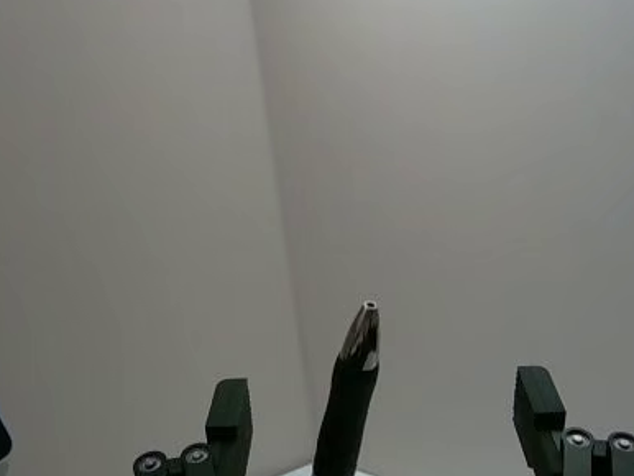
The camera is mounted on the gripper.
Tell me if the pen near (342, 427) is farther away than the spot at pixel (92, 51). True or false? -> False
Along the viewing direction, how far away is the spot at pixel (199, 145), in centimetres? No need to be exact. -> 87 centimetres
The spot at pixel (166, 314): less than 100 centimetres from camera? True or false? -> True
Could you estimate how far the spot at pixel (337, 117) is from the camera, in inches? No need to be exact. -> 32 inches
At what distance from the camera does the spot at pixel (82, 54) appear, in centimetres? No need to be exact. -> 79 centimetres
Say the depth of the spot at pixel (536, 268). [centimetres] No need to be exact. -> 64 centimetres
